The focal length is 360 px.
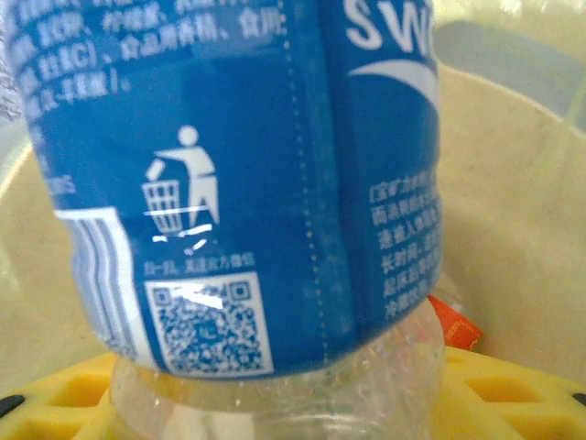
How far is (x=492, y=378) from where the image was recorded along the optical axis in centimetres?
7.1

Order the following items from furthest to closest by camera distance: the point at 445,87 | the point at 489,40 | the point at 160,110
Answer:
the point at 445,87 → the point at 489,40 → the point at 160,110

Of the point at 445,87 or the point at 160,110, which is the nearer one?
the point at 160,110

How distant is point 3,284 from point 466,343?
0.310 meters

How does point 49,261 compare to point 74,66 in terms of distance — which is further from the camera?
point 49,261

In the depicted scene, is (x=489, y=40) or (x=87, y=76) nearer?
(x=87, y=76)

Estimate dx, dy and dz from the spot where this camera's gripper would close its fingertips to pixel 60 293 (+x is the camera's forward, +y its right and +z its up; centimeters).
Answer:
(6.6, -10.6, 0.2)

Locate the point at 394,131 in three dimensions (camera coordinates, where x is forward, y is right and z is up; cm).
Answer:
(6.2, 1.7, 1.5)

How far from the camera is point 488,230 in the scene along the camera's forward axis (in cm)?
24.0

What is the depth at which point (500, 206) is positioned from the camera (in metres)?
0.217

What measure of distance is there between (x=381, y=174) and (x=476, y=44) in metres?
0.138

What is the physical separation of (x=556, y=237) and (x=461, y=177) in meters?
0.067

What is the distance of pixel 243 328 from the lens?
0.180 ft

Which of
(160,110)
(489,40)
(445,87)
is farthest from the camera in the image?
(445,87)

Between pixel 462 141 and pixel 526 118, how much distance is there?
1.59 inches

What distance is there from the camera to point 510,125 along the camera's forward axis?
177 mm

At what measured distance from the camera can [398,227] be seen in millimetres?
64

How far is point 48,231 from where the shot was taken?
0.154m

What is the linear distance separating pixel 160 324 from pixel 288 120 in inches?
1.45

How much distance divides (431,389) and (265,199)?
0.049 m

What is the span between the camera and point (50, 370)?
14.7cm

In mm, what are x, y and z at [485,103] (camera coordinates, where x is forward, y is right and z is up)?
(178, 96, 59)

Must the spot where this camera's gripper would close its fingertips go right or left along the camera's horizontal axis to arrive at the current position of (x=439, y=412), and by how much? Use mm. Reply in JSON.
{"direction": "right", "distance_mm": 26}

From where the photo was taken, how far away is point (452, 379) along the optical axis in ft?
0.222

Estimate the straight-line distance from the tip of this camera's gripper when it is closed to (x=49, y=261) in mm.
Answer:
126

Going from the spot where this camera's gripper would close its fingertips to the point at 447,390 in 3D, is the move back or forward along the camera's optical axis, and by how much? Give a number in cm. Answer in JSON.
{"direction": "back", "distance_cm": 2.8}

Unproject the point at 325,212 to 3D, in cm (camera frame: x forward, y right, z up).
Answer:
(5.7, 0.5, 0.1)
